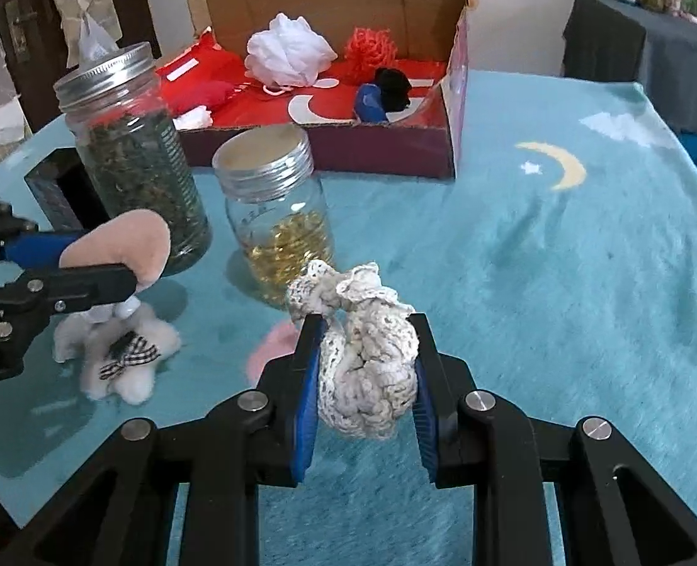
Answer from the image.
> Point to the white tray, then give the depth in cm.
The camera can't see the white tray from here.
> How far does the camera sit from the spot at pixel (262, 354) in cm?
17.2 cm.
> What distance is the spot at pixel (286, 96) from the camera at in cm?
36.6 cm.
